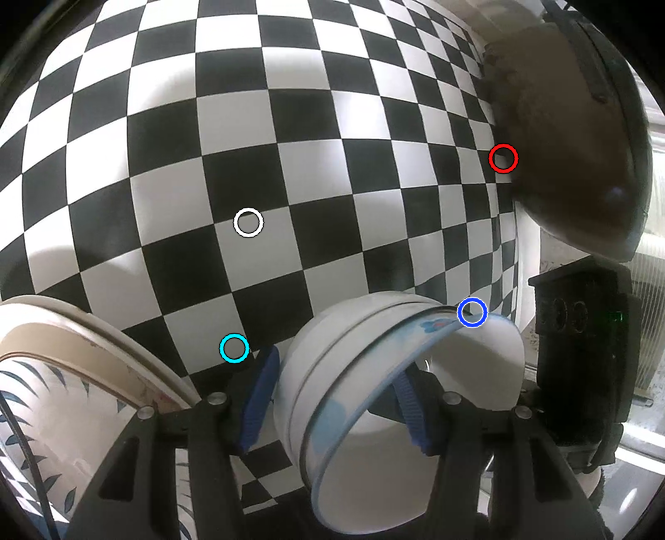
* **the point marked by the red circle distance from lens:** 10.0 inches
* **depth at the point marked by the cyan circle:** 5.5 inches
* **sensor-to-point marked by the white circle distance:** 5.2 inches
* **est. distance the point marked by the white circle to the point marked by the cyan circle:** 2.9 inches
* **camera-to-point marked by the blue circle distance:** 10.2 inches
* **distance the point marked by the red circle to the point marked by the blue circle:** 8.2 inches
